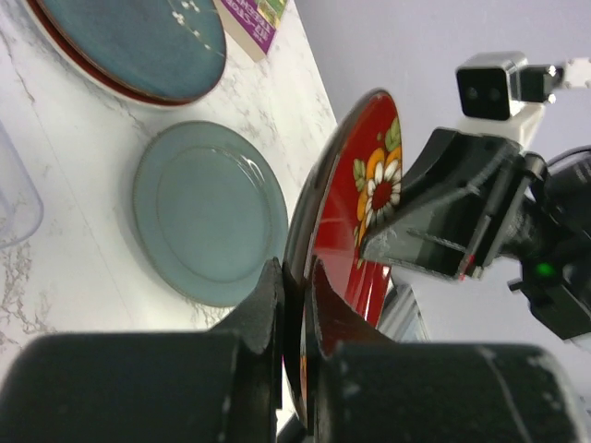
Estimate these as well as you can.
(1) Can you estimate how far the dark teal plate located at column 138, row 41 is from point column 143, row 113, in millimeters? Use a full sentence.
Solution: The direct distance between point column 143, row 113 and the dark teal plate located at column 138, row 41 works out to 73mm.
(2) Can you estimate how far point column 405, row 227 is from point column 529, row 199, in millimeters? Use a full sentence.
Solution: The direct distance between point column 529, row 199 and point column 405, row 227 works out to 125mm.
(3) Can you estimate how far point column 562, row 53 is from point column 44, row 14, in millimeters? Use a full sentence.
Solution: The direct distance between point column 44, row 14 and point column 562, row 53 works out to 681mm.
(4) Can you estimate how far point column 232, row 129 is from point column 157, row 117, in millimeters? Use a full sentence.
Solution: The direct distance between point column 157, row 117 and point column 232, row 129 works out to 92mm.
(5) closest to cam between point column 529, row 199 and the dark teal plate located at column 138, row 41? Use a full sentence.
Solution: Of the two, point column 529, row 199 and the dark teal plate located at column 138, row 41, the one nearest the camera is point column 529, row 199.
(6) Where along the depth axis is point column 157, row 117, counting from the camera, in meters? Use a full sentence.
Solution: Point column 157, row 117 sits 0.404m from the camera.
